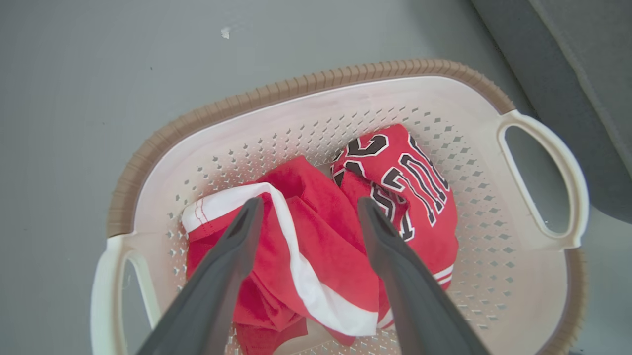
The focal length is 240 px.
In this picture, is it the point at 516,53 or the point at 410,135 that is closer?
the point at 410,135

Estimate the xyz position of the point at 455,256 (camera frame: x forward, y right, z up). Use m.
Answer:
(0.209, 0.124, -0.074)

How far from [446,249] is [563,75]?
30.0 centimetres

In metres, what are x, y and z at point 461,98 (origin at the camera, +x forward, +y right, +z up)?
(0.197, 0.122, 0.061)

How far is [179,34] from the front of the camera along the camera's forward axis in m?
0.324

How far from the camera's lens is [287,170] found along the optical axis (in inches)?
8.59

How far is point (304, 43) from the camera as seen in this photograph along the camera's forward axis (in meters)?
0.361

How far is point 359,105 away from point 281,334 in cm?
22.0

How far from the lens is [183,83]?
1.011 feet

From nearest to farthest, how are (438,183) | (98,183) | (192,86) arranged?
1. (438,183)
2. (98,183)
3. (192,86)

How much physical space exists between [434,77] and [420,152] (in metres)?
0.071

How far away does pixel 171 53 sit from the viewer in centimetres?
31.5

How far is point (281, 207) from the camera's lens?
0.177 metres

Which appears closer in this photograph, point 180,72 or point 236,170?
point 236,170

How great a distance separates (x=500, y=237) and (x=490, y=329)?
0.075 metres

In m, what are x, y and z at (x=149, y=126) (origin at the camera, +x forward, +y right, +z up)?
(0.287, -0.201, 0.055)

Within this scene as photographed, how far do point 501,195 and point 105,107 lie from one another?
0.435 metres

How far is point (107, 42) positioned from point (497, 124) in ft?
1.497

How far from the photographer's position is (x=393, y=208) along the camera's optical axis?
0.642 feet

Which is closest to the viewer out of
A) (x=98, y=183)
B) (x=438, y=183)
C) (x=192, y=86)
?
(x=438, y=183)

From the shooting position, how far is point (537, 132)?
0.163 metres

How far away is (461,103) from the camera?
201mm
